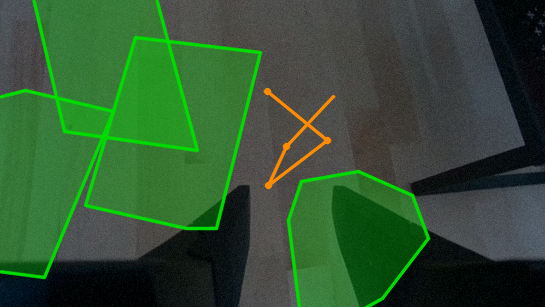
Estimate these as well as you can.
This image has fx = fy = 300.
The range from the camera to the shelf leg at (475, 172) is 25.9cm.
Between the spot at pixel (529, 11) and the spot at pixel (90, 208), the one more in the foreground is the spot at pixel (529, 11).
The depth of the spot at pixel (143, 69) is 32.5cm.
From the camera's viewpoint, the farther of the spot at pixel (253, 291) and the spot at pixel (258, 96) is the spot at pixel (258, 96).
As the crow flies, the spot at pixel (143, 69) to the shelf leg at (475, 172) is 34.4cm.
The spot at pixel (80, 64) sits 31.3cm from the camera.
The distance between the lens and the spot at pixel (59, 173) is 28.1cm.
